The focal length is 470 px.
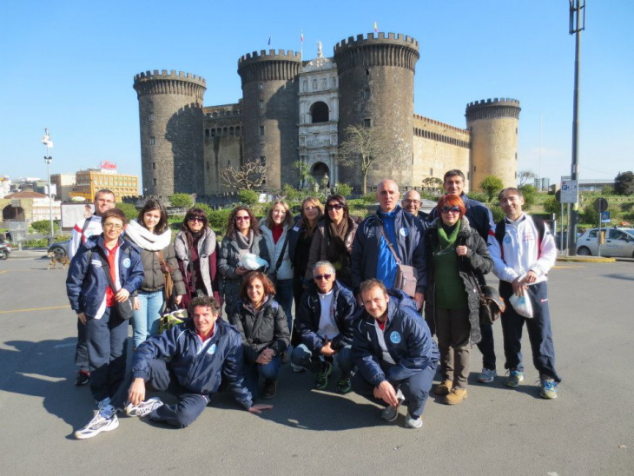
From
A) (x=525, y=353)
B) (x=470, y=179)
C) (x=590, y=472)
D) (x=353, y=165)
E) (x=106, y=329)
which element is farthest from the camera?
(x=470, y=179)

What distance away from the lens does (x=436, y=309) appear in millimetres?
4172

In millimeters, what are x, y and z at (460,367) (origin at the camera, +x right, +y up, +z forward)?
(1213, -1096, 4004)

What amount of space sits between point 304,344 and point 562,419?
2.14 meters

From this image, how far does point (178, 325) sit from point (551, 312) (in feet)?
18.7

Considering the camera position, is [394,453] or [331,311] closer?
[394,453]

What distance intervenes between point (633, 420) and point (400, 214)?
2.37 metres

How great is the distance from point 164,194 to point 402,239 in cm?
4625

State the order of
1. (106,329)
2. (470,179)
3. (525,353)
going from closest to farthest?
(106,329)
(525,353)
(470,179)

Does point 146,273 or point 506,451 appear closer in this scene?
point 506,451

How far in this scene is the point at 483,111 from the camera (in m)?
56.4

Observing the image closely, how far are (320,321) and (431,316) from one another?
1.08 metres

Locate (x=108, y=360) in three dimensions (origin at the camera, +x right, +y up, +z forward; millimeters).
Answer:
(-1743, -1018, 3959)

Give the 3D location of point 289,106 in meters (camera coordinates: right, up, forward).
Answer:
(-2.55, 12.27, 44.22)

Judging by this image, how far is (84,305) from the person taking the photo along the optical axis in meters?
3.95

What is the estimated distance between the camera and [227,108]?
50062 millimetres

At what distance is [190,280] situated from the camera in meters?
4.91

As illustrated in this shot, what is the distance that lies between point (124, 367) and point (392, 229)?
2646 mm

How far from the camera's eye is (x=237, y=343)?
3932 mm

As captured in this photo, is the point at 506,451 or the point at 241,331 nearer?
the point at 506,451

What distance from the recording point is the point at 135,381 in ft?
11.4

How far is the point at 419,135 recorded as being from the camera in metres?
49.3

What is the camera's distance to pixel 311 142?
145ft
